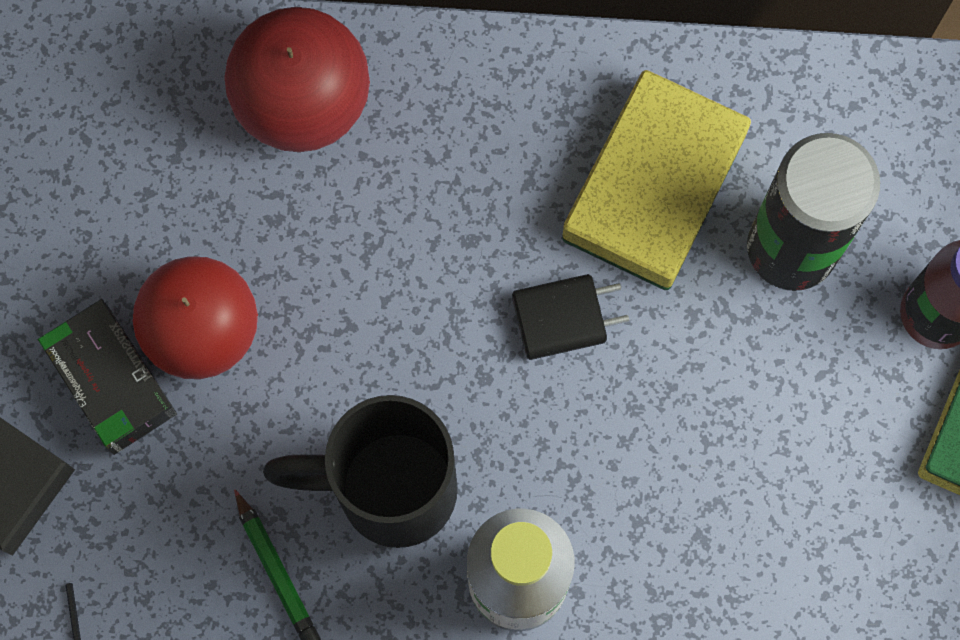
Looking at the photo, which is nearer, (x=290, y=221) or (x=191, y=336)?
(x=191, y=336)

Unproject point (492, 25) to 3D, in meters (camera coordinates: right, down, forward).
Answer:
(0.007, -0.176, 1.187)

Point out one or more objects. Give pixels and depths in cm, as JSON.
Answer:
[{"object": "sponge", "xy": [655, 180], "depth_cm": 113.3}, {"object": "pencil", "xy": [276, 570], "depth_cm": 110.3}]

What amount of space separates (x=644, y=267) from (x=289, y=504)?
241mm

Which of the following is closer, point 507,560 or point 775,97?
point 507,560

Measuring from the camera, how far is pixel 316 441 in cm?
112.9

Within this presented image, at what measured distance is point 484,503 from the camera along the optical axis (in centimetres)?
112.1

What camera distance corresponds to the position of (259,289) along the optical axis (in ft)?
3.77

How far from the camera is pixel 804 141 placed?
103.0cm

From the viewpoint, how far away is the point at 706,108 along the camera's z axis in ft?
3.75

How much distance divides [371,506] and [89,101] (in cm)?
29.5

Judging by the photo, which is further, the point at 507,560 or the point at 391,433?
the point at 391,433

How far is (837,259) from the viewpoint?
1100mm

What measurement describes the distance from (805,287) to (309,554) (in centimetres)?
32.0

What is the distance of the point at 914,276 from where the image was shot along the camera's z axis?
1.15m

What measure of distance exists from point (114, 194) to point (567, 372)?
11.20 inches

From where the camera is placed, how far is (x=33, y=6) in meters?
1.19

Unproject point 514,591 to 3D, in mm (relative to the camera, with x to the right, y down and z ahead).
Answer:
(17, 135, 993)
